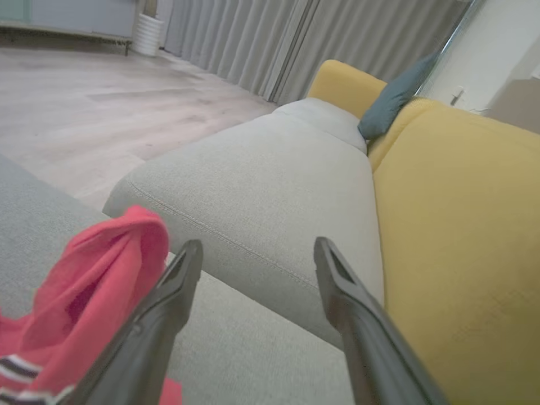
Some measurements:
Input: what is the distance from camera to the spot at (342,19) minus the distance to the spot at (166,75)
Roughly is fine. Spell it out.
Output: forty-four centimetres
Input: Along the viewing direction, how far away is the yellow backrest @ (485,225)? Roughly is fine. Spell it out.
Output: forty-two centimetres
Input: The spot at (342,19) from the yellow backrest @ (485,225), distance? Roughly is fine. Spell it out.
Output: three hundred thirty-two centimetres
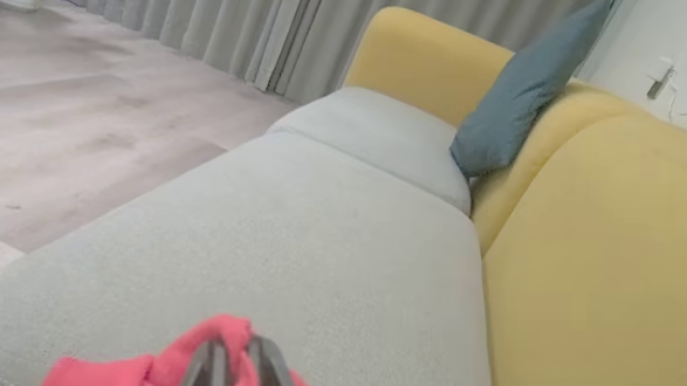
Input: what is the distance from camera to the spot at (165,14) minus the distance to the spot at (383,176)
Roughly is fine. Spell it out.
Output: two hundred twenty-eight centimetres
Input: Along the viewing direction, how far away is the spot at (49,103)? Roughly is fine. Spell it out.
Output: one hundred ninety-eight centimetres
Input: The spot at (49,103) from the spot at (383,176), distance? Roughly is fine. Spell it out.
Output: one hundred thirty-one centimetres
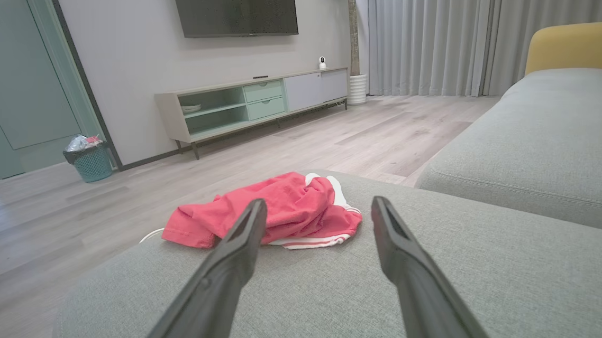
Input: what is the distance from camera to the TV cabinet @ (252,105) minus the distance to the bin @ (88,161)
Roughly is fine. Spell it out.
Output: forty-seven centimetres
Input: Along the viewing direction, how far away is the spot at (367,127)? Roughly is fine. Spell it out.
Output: two hundred thirty-one centimetres
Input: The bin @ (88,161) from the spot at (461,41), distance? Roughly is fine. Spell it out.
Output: three hundred eighty-eight centimetres
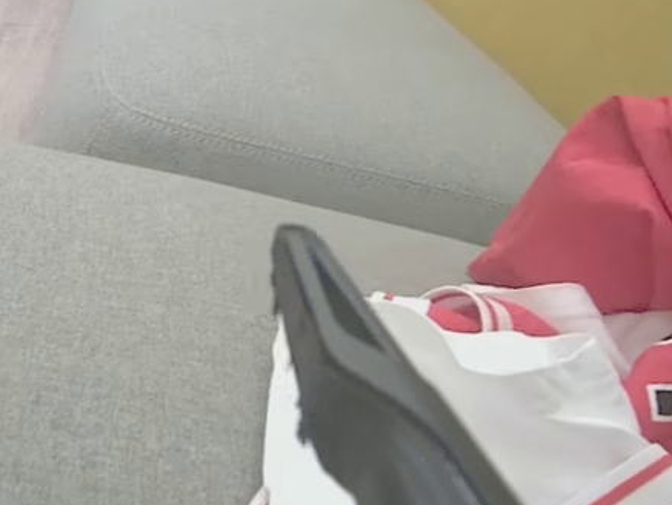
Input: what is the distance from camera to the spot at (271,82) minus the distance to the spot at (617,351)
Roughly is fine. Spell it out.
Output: thirty-four centimetres
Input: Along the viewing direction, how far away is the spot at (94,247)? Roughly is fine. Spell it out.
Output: thirty-four centimetres
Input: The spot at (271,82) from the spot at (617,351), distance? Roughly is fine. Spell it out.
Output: forty-two centimetres
